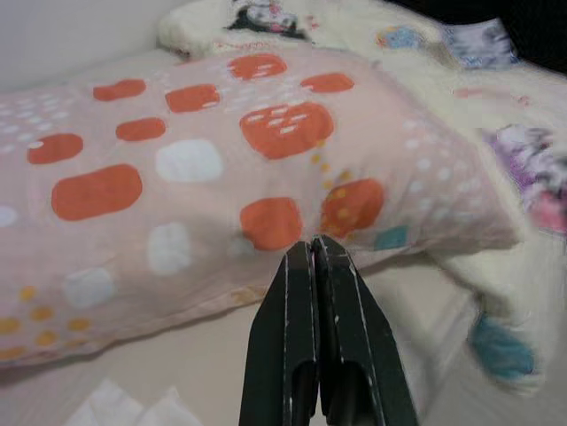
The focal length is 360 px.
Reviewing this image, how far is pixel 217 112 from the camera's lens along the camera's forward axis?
1.226 feet

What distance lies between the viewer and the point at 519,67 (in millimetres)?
837

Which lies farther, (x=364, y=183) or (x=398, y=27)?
(x=398, y=27)

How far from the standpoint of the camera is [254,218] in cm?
33.3

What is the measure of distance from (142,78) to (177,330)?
11.21 inches

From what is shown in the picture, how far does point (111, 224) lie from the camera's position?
0.31 meters

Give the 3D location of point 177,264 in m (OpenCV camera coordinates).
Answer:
(-0.095, 0.045, 0.318)

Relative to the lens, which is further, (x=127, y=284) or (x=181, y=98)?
(x=181, y=98)

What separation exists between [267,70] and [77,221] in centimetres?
25.8

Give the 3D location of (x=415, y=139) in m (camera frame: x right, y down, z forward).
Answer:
(0.134, -0.076, 0.380)

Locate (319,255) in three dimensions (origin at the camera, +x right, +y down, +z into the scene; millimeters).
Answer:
(8, 11, 94)

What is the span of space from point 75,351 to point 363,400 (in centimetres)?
35.8

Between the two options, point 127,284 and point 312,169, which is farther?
point 312,169

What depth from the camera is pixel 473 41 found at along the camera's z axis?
33.65 inches

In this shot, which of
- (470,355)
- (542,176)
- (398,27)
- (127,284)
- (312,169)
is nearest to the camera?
(127,284)

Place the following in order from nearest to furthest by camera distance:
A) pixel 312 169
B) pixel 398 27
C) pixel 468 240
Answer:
1. pixel 312 169
2. pixel 468 240
3. pixel 398 27

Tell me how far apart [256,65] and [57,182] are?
0.25 m

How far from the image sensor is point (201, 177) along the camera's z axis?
33.1 cm

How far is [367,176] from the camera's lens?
359mm

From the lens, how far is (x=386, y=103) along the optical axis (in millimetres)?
401

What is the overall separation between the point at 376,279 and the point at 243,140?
227mm

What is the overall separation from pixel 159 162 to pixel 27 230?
120 millimetres

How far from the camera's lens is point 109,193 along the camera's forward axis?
317mm
